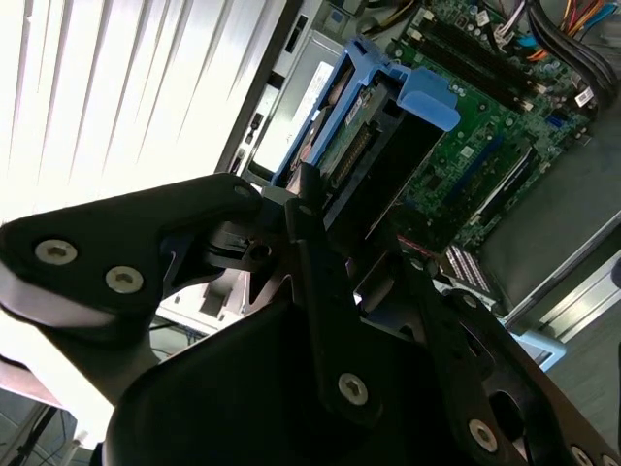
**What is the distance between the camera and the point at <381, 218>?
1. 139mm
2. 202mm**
1

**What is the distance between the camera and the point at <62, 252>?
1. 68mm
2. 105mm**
1

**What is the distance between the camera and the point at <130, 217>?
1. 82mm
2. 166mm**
1

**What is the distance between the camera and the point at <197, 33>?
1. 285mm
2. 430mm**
2

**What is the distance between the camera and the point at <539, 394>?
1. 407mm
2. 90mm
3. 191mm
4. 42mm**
2

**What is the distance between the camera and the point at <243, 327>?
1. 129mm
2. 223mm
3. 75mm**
3

